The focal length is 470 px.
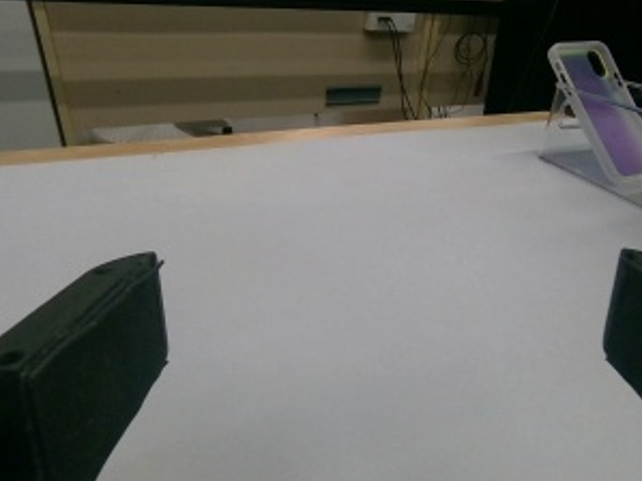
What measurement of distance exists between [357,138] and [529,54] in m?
1.167

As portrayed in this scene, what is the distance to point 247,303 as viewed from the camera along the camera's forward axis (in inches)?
9.63

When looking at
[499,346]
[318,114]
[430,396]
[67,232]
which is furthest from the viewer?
[318,114]

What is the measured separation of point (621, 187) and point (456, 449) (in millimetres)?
339

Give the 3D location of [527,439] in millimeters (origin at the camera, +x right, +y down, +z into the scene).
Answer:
(81, 78, 178)

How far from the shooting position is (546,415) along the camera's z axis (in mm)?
189

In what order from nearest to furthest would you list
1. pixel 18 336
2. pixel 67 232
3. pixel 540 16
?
pixel 18 336
pixel 67 232
pixel 540 16

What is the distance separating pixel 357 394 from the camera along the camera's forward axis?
19.6cm

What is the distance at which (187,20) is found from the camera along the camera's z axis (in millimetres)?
1307

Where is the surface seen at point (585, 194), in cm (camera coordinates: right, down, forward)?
(22.7, -4.0, 39.1)

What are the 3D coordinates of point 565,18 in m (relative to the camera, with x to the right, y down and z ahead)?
(0.678, -0.616, 1.260)

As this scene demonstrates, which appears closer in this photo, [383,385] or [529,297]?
[383,385]

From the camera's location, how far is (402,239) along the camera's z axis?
309mm

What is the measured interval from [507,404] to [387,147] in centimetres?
32.1

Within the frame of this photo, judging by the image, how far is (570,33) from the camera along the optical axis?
1258mm

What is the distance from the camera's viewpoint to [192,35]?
1332 mm

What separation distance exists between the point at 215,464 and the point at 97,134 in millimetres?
1419

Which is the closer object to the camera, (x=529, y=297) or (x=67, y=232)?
(x=529, y=297)

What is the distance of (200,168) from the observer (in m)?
0.398

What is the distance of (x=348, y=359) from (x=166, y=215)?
0.177m

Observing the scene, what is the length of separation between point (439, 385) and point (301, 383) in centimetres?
6.0

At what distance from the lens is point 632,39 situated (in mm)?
1122

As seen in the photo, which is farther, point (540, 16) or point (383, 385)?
point (540, 16)
